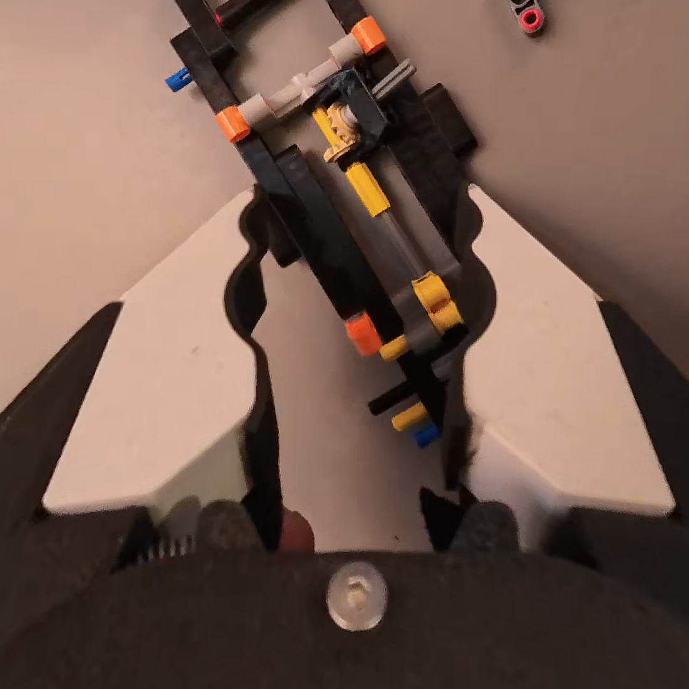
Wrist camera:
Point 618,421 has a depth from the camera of 0.073 m.
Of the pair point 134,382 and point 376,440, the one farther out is point 376,440.
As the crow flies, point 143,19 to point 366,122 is 0.087 m.
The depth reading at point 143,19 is 0.152 m.
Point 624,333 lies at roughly 0.084 m from the camera.
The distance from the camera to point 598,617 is 0.053 m.
